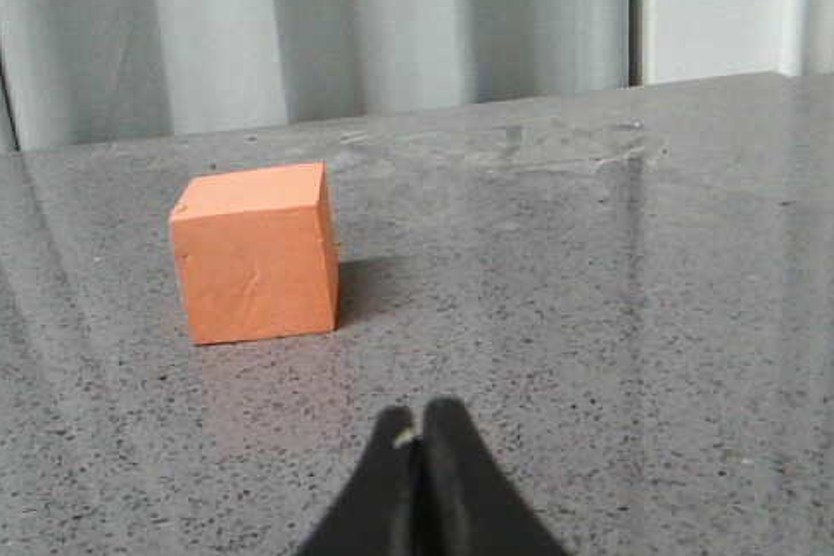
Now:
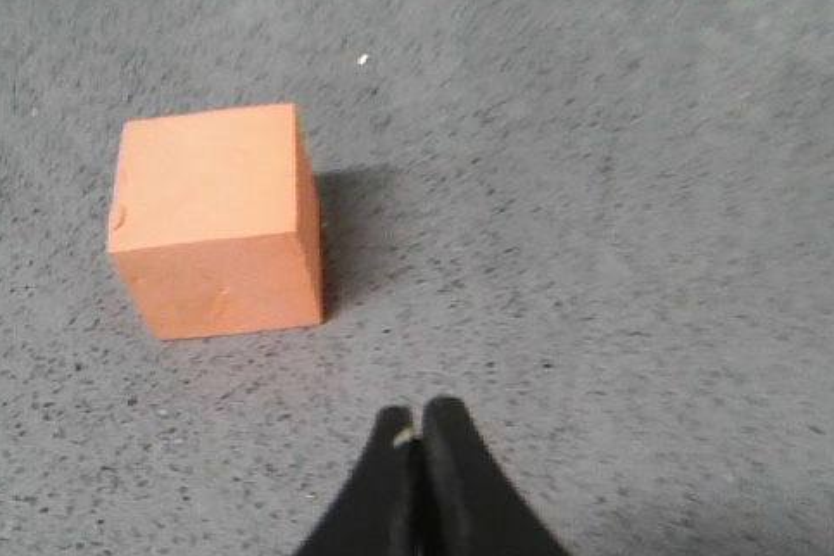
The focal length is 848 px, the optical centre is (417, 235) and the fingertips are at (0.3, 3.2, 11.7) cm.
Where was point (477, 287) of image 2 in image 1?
[469, 307]
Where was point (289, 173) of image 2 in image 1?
[315, 184]
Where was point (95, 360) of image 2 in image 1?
[136, 359]
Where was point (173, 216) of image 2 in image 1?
[222, 205]
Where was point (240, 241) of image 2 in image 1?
[272, 214]
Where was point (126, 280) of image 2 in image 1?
[177, 265]
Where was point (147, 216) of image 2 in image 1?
[202, 206]
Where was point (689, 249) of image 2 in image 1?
[651, 279]
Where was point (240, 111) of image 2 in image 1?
[283, 168]
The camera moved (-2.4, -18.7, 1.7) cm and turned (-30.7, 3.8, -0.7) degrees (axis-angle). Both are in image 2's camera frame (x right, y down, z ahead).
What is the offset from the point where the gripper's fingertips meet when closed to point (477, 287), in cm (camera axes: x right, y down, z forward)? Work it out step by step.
Same point in image 1: (469, 307)
Lens distortion: small
With the camera's turn undone = (469, 307) rotated by (30.7, -3.8, 0.7) degrees = (416, -175)
Shift in y = -175 - 287 = -462 px
Pixels from centre = -175 - 235 = -410 px
Depth = (focal length * move down - pixels from centre * move ahead) / shift = (848 * (-18.7) - (-410) * 1.7) / (-462) = (-15857.6 - (-697)) / (-462) = -15160.6 / (-462) = 32.8 cm
Right of the camera = (x - centre x) * depth / focal length = (477 - 417) * 32.8 / 848 = 2.3 cm
Down from the camera = (y - centre y) * depth / focal length = (287 - 235) * 32.8 / 848 = 2.0 cm
From the fingertips = (right, down, depth) - fingertips = (2.3, 2.0, 32.8) - (0.3, 3.2, 11.7) = (2.0, -1.2, 21.1) cm
Between the fingers? no
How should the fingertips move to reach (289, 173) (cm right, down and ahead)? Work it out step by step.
Same point in image 1: (315, 184)
Lens distortion: small
With the camera's turn undone = (315, 184) rotated by (30.7, -3.8, 0.7) degrees = (232, -346)
Shift in y = -346 - 173 = -519 px
Pixels from centre = -346 - 235 = -581 px
Depth = (focal length * move down - pixels from centre * move ahead) / shift = (848 * (-18.7) - (-581) * 1.7) / (-519) = (-15857.6 - (-987.7)) / (-519) = -14869.9 / (-519) = 28.7 cm
Right of the camera = (x - centre x) * depth / focal length = (289 - 417) * 28.7 / 848 = -4.3 cm
Down from the camera = (y - centre y) * depth / focal length = (173 - 235) * 28.7 / 848 = -2.1 cm
From the fingertips = (right, down, depth) - fingertips = (-4.3, -2.1, 28.7) - (0.3, 3.2, 11.7) = (-4.6, -5.3, 17.0) cm
Between the fingers? no
